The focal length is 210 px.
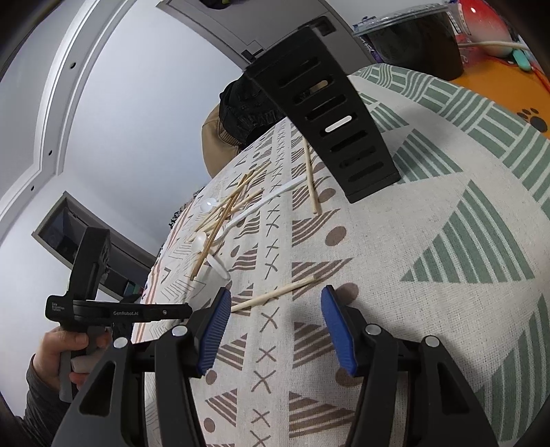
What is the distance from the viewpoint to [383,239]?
0.119m

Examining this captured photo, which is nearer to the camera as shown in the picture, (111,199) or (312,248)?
(312,248)

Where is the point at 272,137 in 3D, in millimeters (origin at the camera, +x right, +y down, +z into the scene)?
(-4, -200, 399)

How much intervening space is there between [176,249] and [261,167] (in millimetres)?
245

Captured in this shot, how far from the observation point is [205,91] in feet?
4.387

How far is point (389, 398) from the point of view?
0.128 feet

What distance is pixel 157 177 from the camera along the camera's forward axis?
1.901 m

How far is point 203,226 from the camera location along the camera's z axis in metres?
0.363

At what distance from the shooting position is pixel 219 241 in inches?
11.56

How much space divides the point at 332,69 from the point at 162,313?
0.269 metres

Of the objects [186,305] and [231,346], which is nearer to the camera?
[231,346]

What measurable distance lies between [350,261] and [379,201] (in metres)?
0.051

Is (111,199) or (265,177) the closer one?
(265,177)

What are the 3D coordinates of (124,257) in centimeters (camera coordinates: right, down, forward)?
(-214.3, 30.8, 243.8)

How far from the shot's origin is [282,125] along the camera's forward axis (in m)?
0.419

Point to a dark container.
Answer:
(419, 37)

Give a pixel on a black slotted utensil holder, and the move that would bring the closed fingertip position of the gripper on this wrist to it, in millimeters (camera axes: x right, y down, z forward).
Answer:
(329, 113), offset (32, -110, -21)

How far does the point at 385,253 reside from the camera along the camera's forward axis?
0.114 metres

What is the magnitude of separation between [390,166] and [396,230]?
4.8cm
